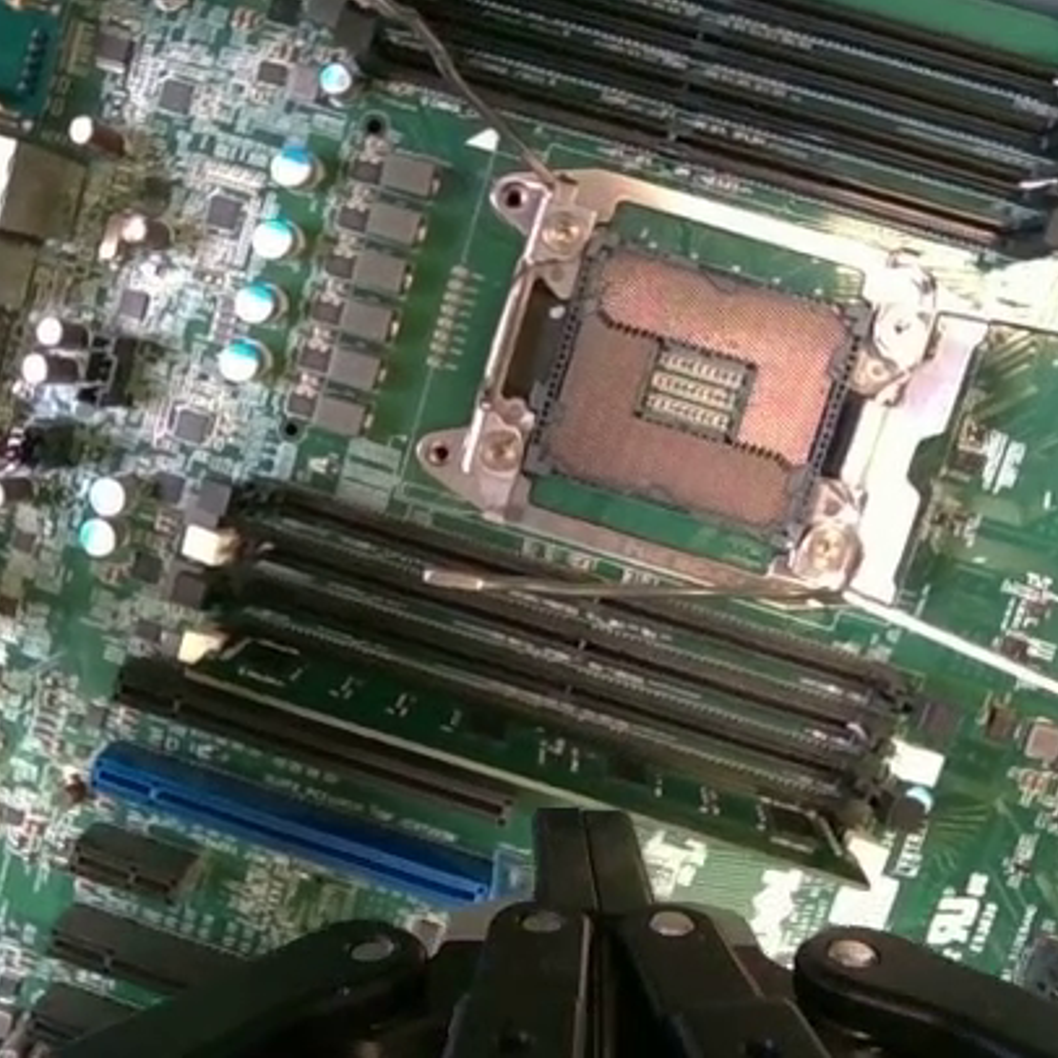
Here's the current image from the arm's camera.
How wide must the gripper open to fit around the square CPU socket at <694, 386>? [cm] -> 5.9
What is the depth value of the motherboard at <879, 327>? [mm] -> 206
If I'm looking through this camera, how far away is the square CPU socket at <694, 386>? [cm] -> 21.5
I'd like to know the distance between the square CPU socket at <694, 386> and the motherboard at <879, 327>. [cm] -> 3.9
